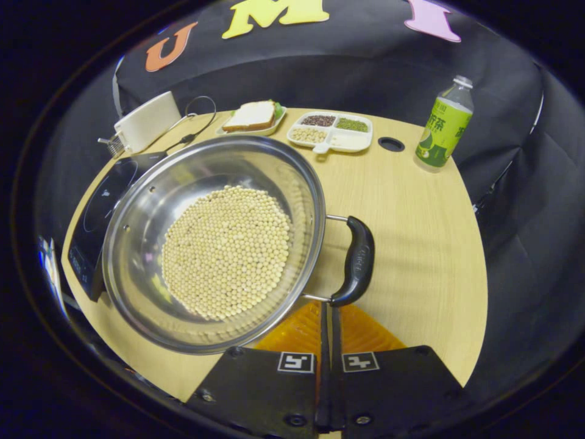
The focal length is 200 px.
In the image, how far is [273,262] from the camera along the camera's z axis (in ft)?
0.678

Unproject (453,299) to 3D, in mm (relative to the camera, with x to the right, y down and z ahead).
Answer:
(180, 107, 151)

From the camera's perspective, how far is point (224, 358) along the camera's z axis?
0.062 m

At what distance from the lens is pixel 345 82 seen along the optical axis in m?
0.440

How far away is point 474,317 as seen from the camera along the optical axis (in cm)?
12.7

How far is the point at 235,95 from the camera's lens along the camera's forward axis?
0.556 m

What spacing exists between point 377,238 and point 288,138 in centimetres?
26.3

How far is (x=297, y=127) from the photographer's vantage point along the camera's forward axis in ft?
1.228

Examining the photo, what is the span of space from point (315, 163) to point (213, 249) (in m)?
0.219

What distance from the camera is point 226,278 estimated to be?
203mm

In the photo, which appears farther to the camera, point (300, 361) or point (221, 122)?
point (221, 122)

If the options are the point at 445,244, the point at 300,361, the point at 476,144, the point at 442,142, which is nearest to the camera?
the point at 300,361

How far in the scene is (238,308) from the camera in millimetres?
178

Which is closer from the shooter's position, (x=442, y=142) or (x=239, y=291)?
(x=239, y=291)

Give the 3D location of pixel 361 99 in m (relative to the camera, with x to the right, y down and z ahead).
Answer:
(0.192, -0.431, 0.477)

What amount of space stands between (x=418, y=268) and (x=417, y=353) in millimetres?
163

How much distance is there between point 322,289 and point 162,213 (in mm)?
255
